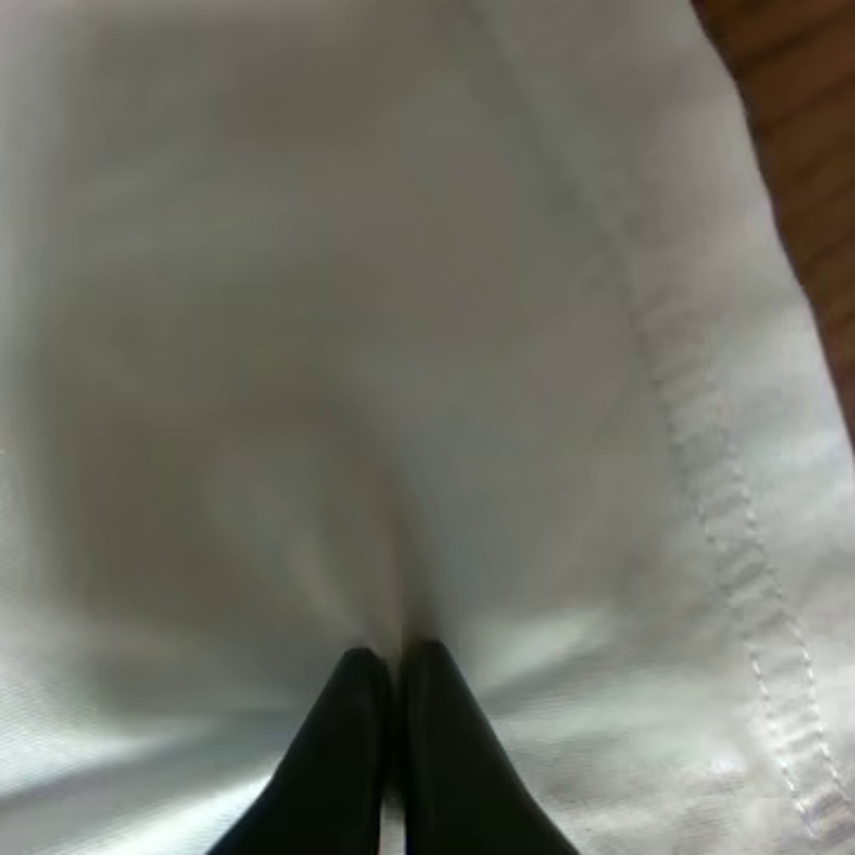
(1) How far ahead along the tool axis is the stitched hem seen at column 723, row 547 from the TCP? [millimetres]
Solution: 7 millimetres.
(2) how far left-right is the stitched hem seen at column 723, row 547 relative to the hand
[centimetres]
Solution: Right 4.0 centimetres.
